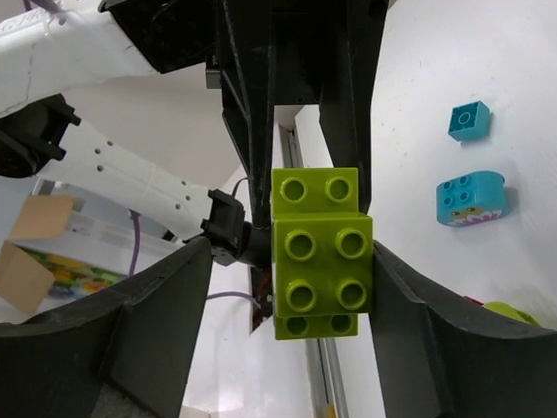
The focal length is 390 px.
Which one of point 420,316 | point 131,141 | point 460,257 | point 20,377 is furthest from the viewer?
point 131,141

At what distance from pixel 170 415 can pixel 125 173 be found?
39.8 centimetres

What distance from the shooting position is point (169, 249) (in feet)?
3.15

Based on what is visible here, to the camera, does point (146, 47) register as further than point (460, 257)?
No

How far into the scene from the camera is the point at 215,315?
0.73m

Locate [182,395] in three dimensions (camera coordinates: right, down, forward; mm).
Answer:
(-28, 55, 118)

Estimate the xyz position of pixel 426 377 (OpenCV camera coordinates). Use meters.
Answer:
(0.027, 0.031, 0.071)

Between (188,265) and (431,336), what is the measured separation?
2.97 inches

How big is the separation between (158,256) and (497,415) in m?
0.93

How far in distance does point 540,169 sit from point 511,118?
67 mm

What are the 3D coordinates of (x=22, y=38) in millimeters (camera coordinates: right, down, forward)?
(-188, -125, 292)

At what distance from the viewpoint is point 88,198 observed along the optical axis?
886 mm

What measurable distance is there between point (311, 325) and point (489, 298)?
248 mm

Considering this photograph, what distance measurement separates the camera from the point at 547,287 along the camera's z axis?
11.31 inches

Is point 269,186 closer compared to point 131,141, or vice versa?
point 269,186

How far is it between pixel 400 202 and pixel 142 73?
0.992 feet

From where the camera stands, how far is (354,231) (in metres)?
0.12

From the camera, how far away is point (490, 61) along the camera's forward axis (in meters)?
0.41

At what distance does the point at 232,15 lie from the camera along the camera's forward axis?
141 millimetres

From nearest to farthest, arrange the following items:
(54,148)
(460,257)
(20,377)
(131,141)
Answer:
(20,377) < (460,257) < (54,148) < (131,141)

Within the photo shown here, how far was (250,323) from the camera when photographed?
62.0 centimetres

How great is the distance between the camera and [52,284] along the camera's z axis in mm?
785

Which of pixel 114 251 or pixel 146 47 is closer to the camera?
pixel 146 47
